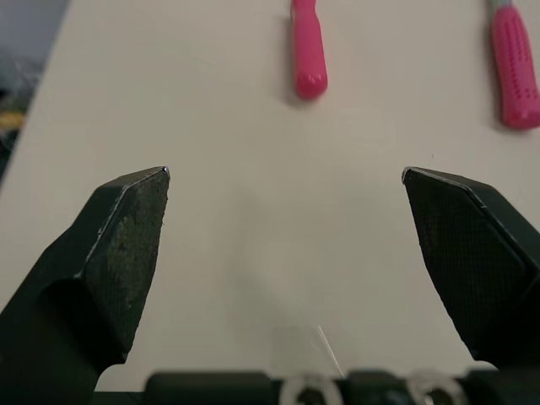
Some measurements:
Distance of the surface at (477,293) relative to the surface at (493,281)? [mm] Leave out the unit.
5

Need depth of the surface at (296,81) from the camera. [mm] Leave out the unit.
207

For this image, determine the depth of the surface at (493,281). [mm] Leave out the unit.
61

Would you say the surface at (477,293) sits under 100 mm away from the camera? Return a boolean.
true

Depth reading at the surface at (472,273)? [mm] Leave out the unit.
66

Is it the surface at (497,115) or the surface at (471,294) that's farther from the camera?
surface at (497,115)

Tell me if the surface at (283,84) is beyond 90 mm from the camera. Return a boolean.
true

